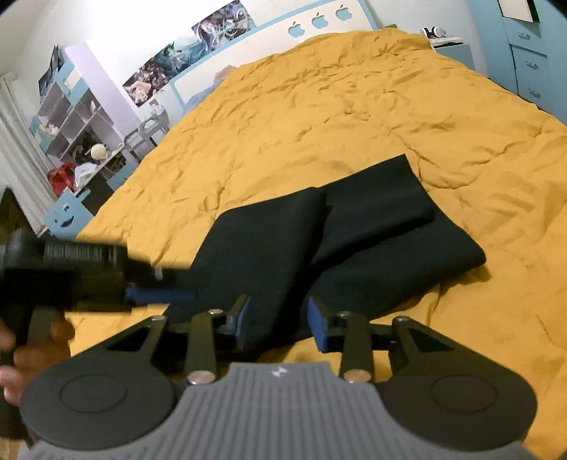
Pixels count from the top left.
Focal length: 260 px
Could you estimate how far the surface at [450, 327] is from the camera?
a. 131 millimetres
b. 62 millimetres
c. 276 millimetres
a
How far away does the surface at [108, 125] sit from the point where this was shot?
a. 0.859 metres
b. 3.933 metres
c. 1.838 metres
c
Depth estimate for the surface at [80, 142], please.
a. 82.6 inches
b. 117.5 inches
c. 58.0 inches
a
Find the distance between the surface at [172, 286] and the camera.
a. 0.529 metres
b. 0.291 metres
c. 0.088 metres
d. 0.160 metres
d
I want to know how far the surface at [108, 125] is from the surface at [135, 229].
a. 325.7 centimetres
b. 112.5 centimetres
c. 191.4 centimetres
c
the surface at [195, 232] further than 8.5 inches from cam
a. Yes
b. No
a
